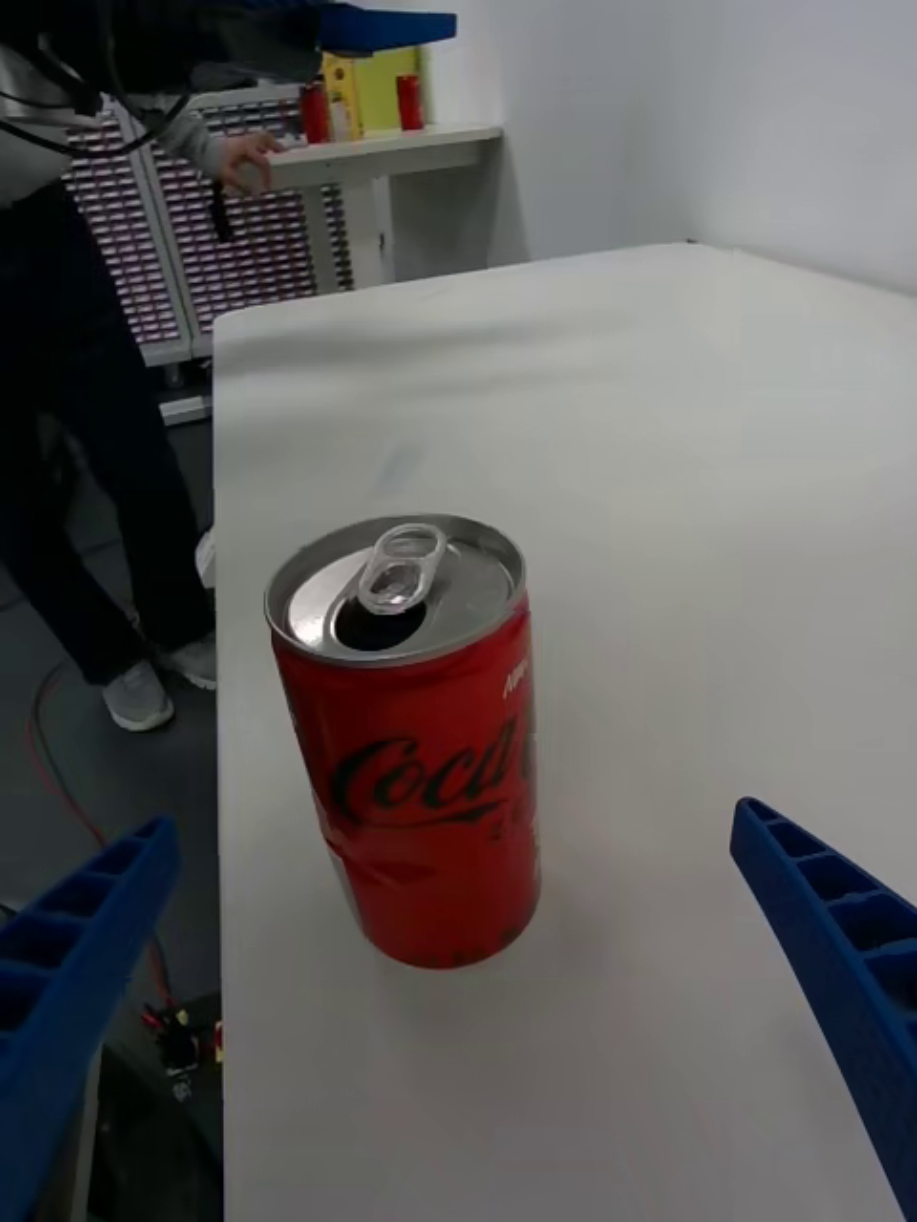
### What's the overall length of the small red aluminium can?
I'd put the small red aluminium can at 110 mm.

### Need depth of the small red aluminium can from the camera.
Looks like 140 mm.

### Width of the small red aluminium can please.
48 mm or so.

